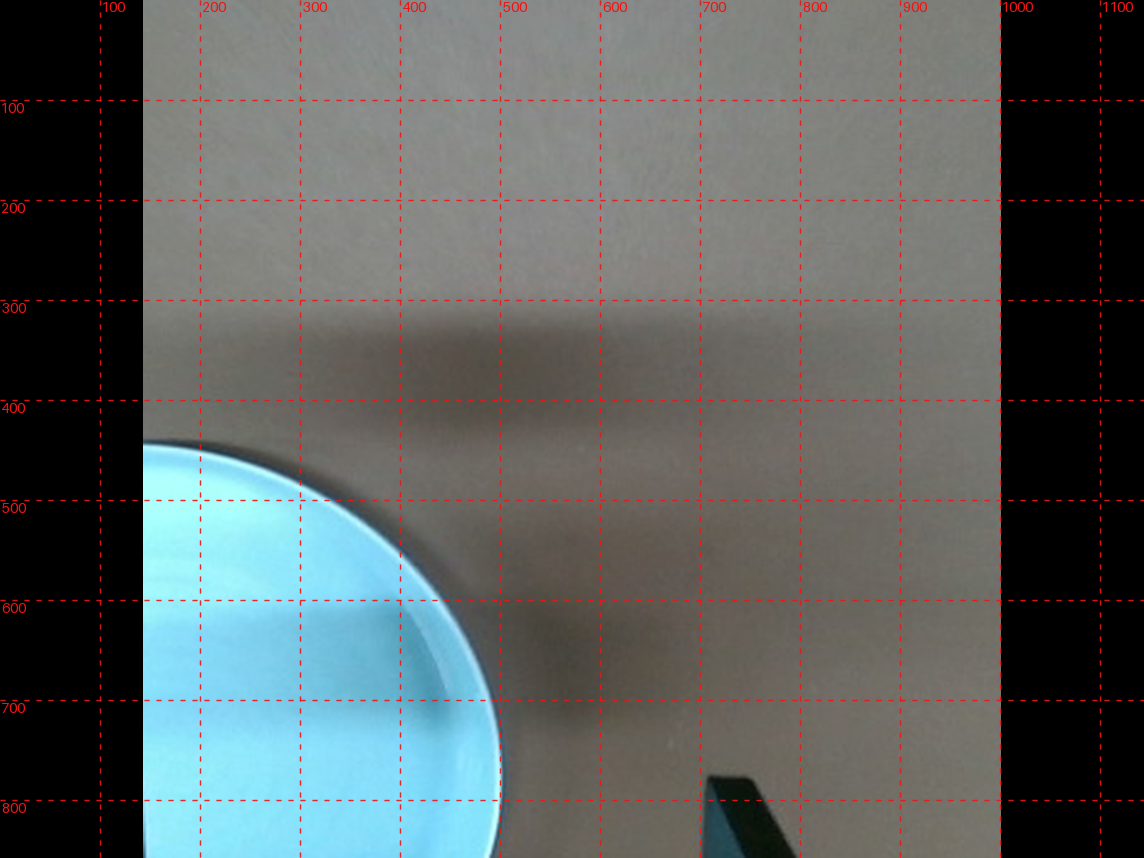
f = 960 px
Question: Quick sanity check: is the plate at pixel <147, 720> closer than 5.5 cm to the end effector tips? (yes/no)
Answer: no

